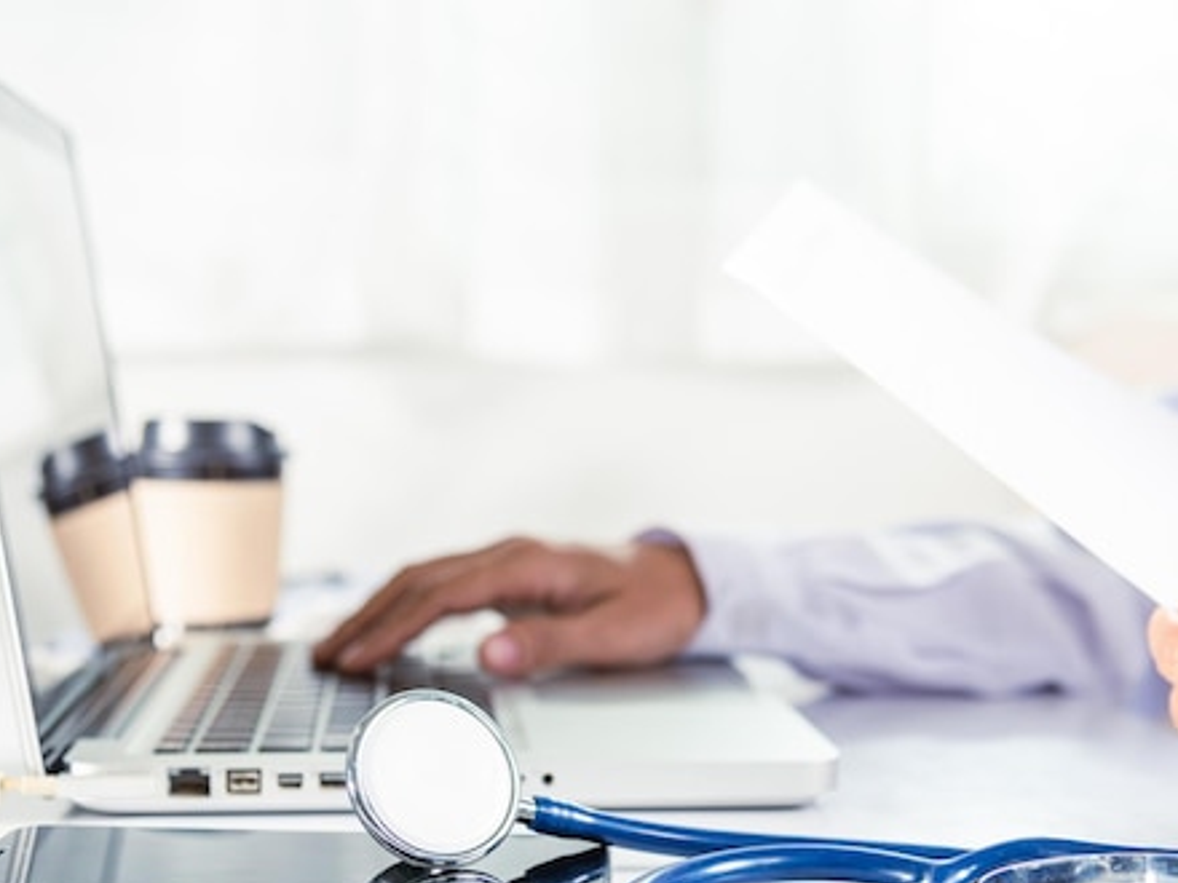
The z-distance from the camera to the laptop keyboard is one hundred one centimetres.
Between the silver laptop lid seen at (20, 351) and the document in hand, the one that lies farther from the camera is the silver laptop lid.
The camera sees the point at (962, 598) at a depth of one hundred sixteen centimetres.
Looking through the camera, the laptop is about one hundred eight centimetres away.
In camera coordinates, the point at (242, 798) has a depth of eighty-nine centimetres.
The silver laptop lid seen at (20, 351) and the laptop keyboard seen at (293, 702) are seventeen centimetres apart.
